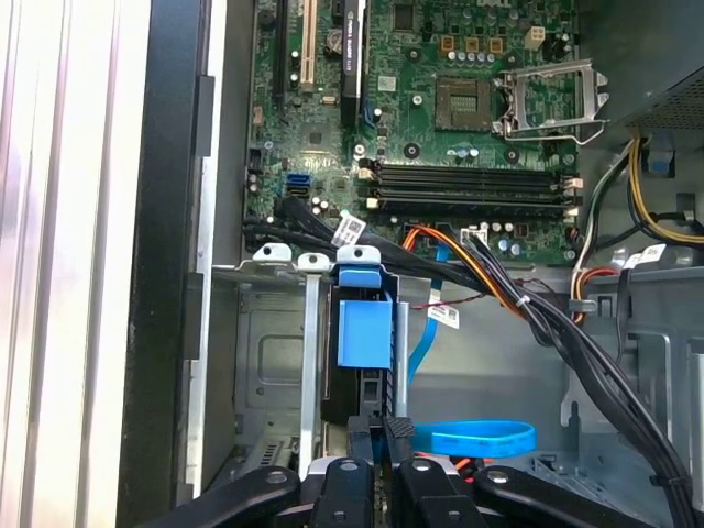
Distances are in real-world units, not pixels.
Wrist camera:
[request] Straight-line distance, point (x=270, y=360) to point (x=582, y=175)? Answer in a sentence.
[reply] The actual distance between point (x=270, y=360) and point (x=582, y=175) is close to 10.9 inches.
[request] Straight-line distance, point (x=34, y=285) to point (x=276, y=144)? Answer in a sentence.
[reply] The actual distance between point (x=34, y=285) and point (x=276, y=144) is close to 8.3 inches.
[request] Straight-line distance, point (x=364, y=283) to point (x=22, y=424)? Answer in a sentence.
[reply] The actual distance between point (x=364, y=283) and point (x=22, y=424) is close to 12.1 inches.
[request] How far back from the lens is point (x=276, y=144)? Answer in a sentence.
[reply] Measured from the camera, point (x=276, y=144) is 12.5 inches away.
